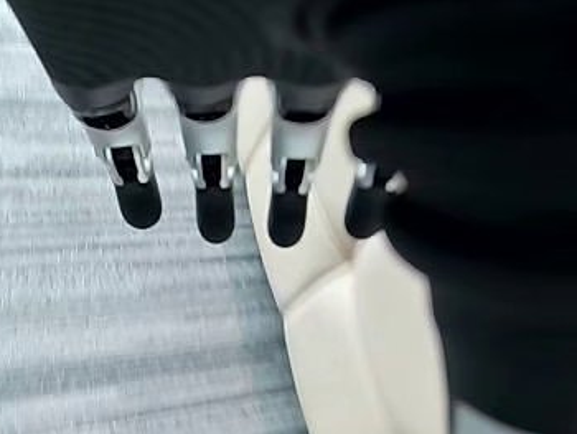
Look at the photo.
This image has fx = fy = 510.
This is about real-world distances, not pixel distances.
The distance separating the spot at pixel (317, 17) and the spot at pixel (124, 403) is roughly 56.7 cm.
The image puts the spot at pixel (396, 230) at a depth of 7.0 cm.
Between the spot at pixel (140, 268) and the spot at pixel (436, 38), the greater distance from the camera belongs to the spot at pixel (140, 268).
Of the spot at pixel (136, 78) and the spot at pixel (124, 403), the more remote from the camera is the spot at pixel (124, 403).
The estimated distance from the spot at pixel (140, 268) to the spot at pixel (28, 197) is 16.5 cm.
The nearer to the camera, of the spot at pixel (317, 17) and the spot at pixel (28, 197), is the spot at pixel (317, 17).
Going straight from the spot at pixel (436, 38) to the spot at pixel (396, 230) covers 2.3 cm.
